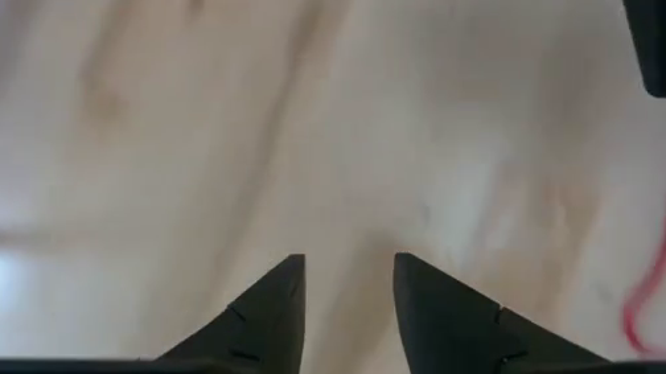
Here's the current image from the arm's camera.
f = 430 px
### Tell me the distance from the viewpoint to point (436, 279). Round it.
approximately 9 centimetres

### From the camera's viewpoint, is point (642, 3) closer in than point (642, 316)? Return a boolean.
true

### What depth would a depth sensor at the camera report for point (475, 50)? Round it.
approximately 20 centimetres

